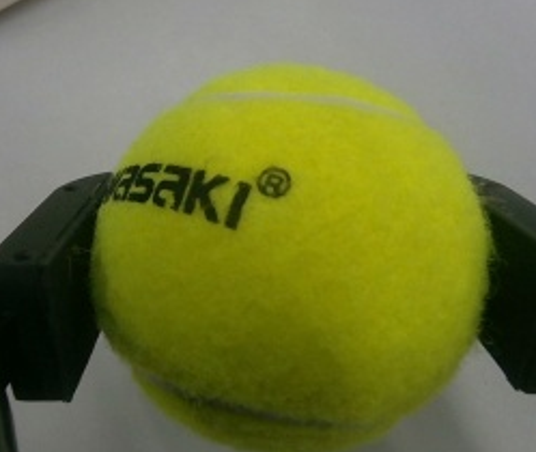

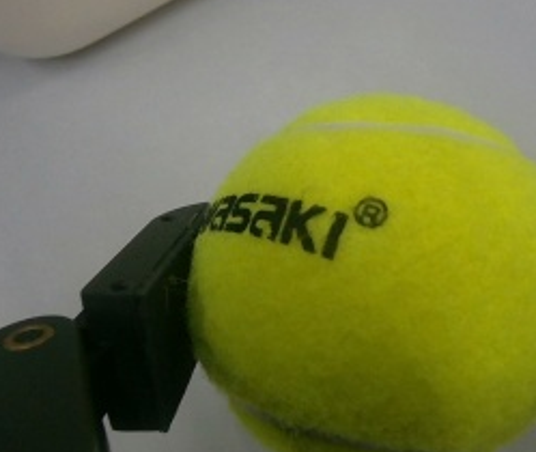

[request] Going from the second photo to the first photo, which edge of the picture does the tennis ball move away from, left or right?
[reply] right
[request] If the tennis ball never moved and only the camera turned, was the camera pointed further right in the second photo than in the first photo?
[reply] no
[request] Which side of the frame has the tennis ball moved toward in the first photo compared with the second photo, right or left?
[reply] left
